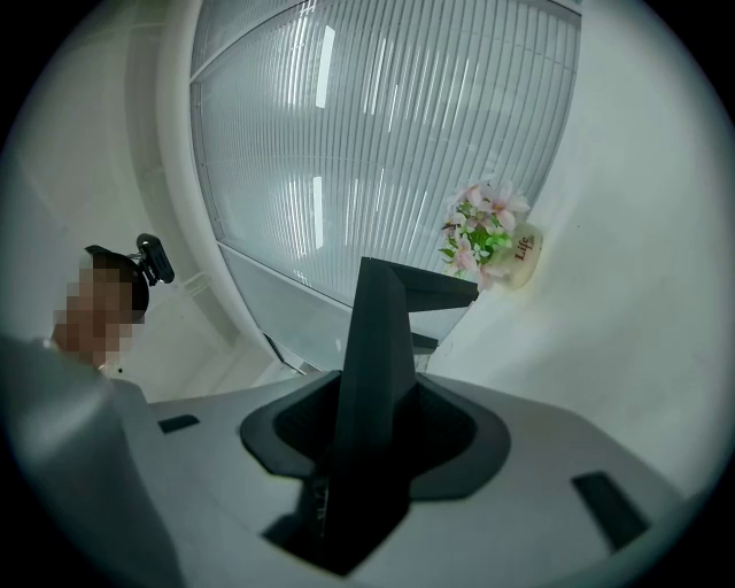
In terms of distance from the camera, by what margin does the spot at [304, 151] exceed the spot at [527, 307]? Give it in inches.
8.4 in
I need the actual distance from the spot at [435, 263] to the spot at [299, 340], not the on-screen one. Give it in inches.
45.7 in
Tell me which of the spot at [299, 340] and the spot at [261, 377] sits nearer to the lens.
the spot at [299, 340]
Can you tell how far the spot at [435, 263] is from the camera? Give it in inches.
18.7 in
